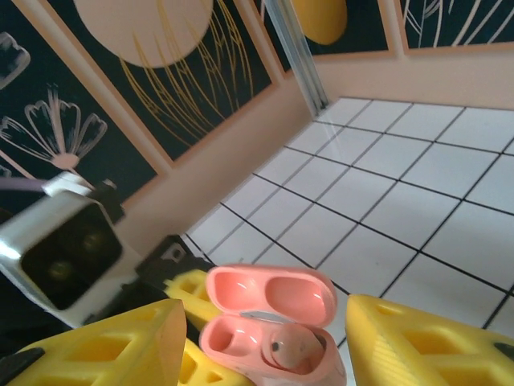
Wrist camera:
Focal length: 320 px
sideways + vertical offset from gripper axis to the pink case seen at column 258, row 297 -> Left: 0.2 centimetres; down: 2.4 centimetres
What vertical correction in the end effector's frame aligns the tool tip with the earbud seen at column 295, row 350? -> Down: 2.7 centimetres
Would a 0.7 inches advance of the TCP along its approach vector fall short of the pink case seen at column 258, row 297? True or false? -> True
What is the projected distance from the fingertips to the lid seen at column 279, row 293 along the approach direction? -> Approx. 2.8 centimetres
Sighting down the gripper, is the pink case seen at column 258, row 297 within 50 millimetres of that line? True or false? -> True
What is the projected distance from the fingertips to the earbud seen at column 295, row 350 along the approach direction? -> Approx. 0.8 centimetres
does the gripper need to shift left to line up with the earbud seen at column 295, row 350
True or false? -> False
